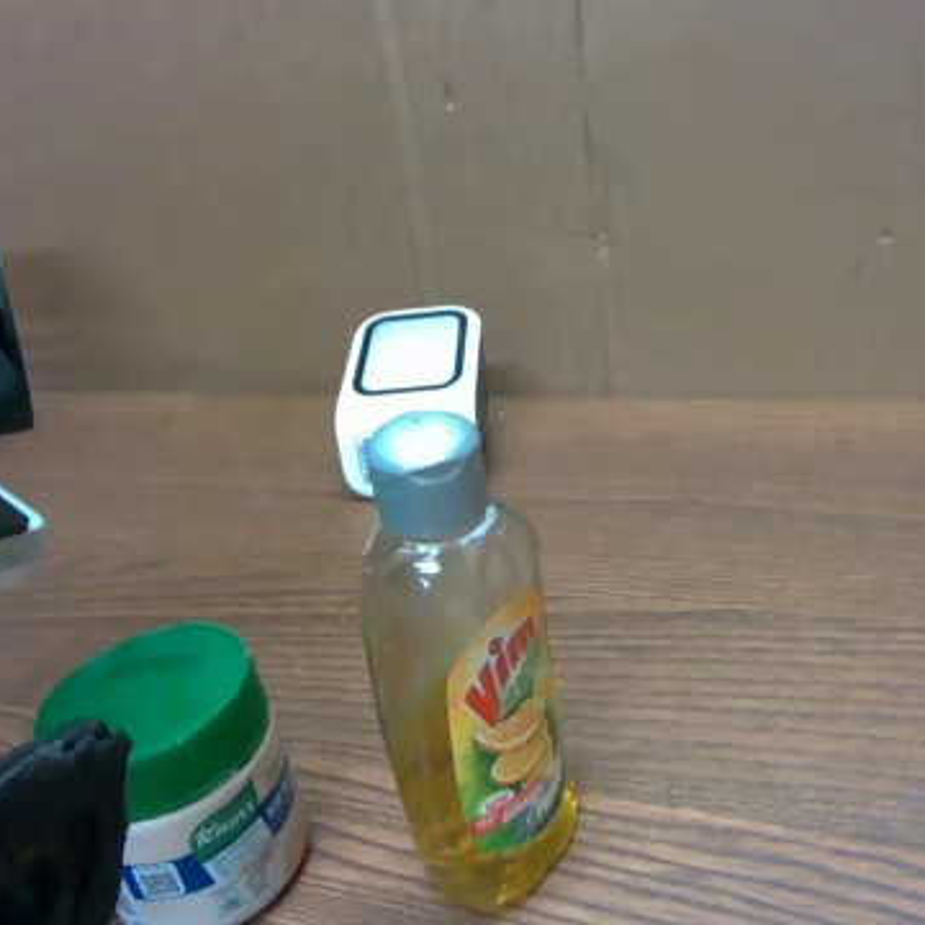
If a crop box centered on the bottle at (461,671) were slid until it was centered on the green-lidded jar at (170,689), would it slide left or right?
left
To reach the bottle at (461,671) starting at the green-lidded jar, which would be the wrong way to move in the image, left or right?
left
